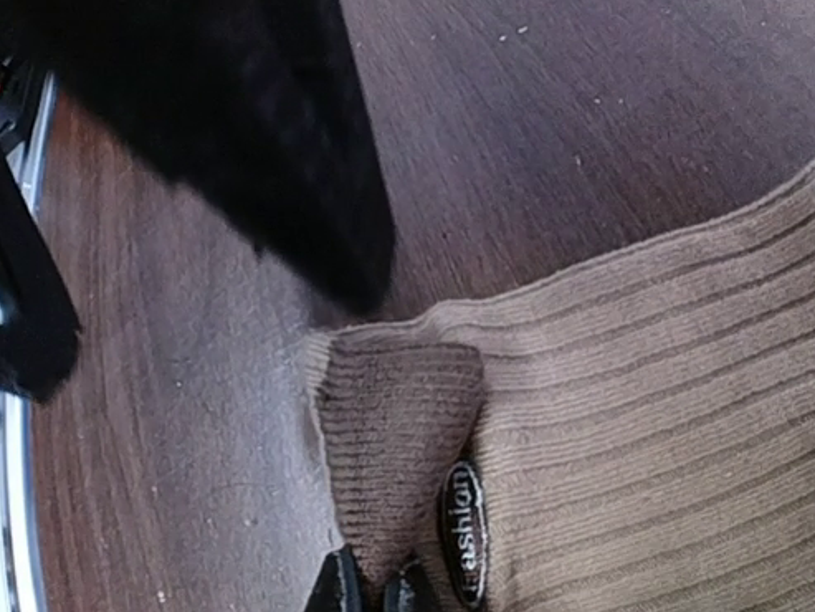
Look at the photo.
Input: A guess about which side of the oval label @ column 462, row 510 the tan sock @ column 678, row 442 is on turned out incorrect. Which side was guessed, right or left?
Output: left
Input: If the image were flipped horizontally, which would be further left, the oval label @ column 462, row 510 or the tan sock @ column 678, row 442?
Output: the tan sock
